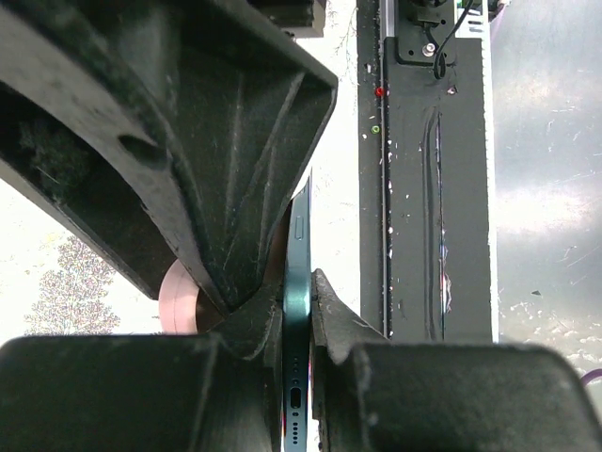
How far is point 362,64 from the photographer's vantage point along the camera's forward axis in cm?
42.6

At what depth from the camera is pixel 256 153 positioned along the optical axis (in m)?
0.094

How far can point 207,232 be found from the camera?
8.4 cm

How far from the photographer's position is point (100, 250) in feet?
0.352

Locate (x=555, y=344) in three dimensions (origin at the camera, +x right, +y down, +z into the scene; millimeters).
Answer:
(297, 135, 425)

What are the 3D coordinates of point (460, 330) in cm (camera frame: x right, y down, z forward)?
(17.8, 11.4, 41.0)

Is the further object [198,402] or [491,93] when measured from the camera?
[491,93]

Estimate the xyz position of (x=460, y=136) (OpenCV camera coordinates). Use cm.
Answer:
(18.4, -10.9, 42.5)

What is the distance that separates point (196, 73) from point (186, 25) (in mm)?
13

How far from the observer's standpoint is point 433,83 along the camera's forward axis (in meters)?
0.424

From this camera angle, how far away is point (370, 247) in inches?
16.11

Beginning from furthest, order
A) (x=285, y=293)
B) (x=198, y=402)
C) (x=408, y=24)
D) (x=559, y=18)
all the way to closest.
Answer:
(x=559, y=18), (x=408, y=24), (x=285, y=293), (x=198, y=402)

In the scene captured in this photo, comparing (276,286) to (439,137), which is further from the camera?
(439,137)

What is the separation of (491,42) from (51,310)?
57.3cm

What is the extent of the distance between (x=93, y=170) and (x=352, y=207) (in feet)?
1.073

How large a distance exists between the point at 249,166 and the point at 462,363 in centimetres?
7.4

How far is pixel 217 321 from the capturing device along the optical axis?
113mm

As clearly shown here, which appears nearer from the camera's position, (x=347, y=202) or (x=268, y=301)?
(x=268, y=301)

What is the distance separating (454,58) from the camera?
0.425 meters

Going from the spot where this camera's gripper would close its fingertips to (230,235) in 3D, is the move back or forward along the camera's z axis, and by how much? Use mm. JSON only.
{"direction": "back", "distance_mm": 52}

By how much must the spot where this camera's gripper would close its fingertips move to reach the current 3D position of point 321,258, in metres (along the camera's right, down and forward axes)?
(0.022, 0.012, 0.250)

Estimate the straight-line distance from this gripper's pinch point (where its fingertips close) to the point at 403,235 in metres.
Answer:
0.287

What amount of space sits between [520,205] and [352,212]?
20.4 centimetres

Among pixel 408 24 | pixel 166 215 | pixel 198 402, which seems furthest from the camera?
pixel 408 24

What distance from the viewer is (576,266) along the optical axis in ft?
1.426

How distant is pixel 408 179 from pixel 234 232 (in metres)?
0.351

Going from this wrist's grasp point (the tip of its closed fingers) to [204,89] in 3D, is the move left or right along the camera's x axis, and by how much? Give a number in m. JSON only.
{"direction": "left", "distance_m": 0.019}
